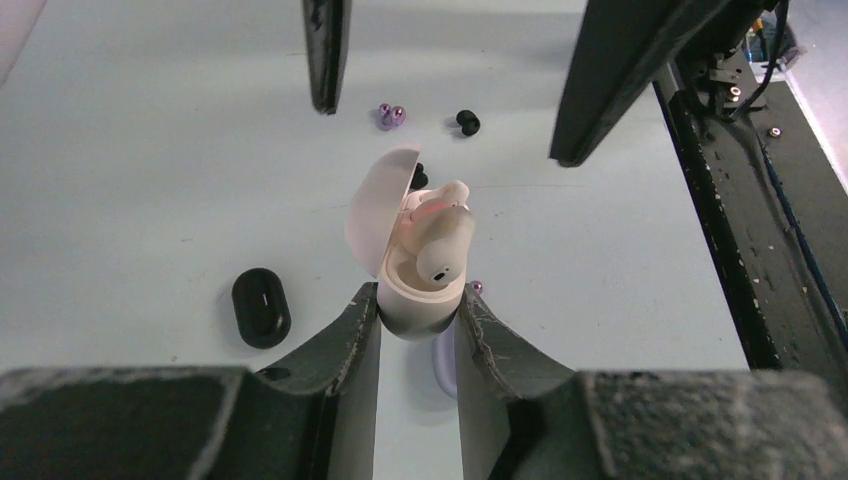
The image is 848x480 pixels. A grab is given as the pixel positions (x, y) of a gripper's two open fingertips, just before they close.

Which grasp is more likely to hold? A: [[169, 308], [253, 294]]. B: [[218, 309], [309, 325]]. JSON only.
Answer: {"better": "B", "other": "finger_hits_object"}

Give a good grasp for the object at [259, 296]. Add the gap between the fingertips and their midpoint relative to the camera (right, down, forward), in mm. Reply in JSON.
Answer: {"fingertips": [[228, 323], [301, 298]], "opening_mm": 61, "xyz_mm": [-132, 57, 350]}

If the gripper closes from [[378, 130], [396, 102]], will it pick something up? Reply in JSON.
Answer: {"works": true}

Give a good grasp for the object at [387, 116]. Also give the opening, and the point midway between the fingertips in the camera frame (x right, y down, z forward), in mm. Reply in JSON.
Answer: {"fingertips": [[367, 113], [415, 119]], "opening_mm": 50, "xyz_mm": [-36, -126, 438]}

